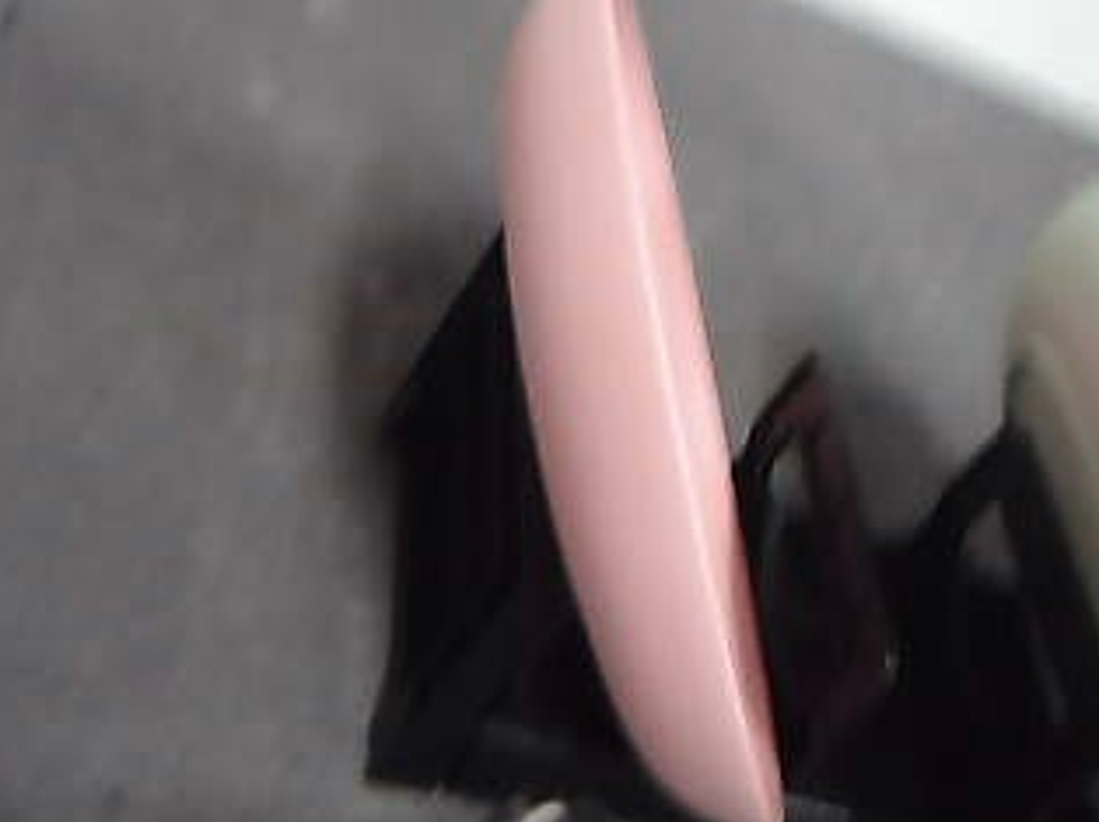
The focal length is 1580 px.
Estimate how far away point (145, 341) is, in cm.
41.2
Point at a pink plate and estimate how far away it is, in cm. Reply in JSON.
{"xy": [617, 376], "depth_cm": 26.2}
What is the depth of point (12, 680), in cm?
33.1
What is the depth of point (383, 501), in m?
0.42
